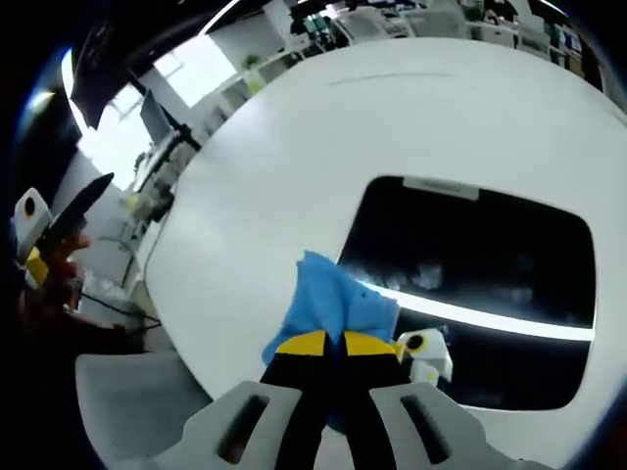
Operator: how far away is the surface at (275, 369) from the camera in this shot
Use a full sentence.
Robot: The camera sees the surface at (275, 369) at a depth of 73 mm.
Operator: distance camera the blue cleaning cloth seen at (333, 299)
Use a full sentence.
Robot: The estimated depth of the blue cleaning cloth seen at (333, 299) from the camera is 115 mm.
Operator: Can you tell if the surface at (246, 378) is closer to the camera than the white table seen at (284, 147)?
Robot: Yep
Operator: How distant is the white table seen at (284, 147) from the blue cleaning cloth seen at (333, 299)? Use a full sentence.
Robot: The estimated distance from the white table seen at (284, 147) to the blue cleaning cloth seen at (333, 299) is 254 mm.
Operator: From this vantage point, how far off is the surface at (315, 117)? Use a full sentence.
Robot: The distance from the camera to the surface at (315, 117) is 303 mm.
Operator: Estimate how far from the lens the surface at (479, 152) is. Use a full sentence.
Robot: From the look of it, the surface at (479, 152) is 149 mm from the camera.
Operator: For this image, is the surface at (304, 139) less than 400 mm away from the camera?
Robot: Yep
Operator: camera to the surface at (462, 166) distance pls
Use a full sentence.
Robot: Looking through the camera, the surface at (462, 166) is about 151 mm away.
